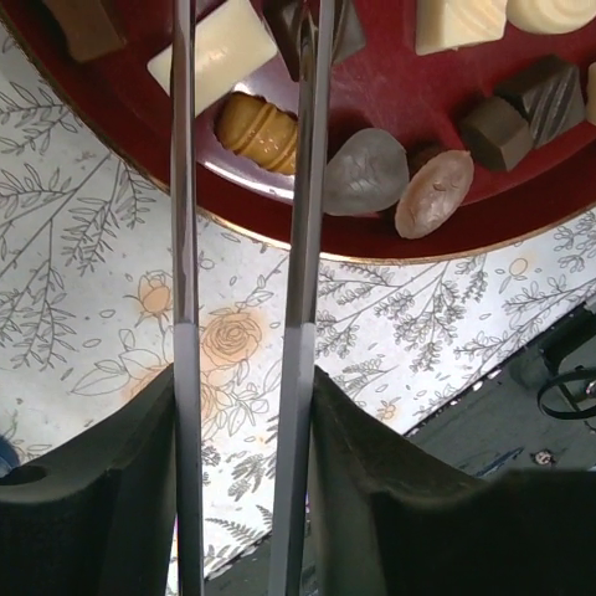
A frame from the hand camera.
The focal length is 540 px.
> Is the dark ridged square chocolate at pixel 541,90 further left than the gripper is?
no
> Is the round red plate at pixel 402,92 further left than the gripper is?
no
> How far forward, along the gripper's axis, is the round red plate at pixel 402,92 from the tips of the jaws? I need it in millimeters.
The round red plate at pixel 402,92: 103 millimeters.
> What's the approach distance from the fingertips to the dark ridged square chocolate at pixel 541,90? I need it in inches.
Around 4.0 inches forward.
